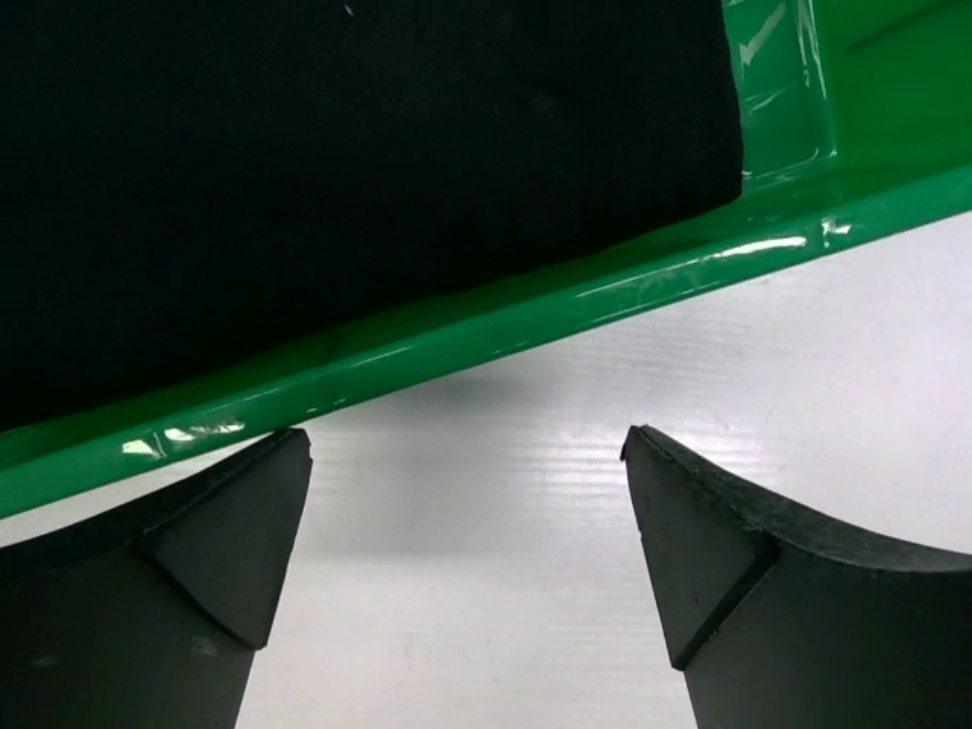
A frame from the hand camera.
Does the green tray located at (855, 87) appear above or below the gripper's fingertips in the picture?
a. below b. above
b.
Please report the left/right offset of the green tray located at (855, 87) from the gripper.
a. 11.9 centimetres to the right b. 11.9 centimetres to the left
a.
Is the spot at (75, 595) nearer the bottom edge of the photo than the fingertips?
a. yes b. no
a.
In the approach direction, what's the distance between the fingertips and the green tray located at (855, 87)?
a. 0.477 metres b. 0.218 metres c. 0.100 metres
c.
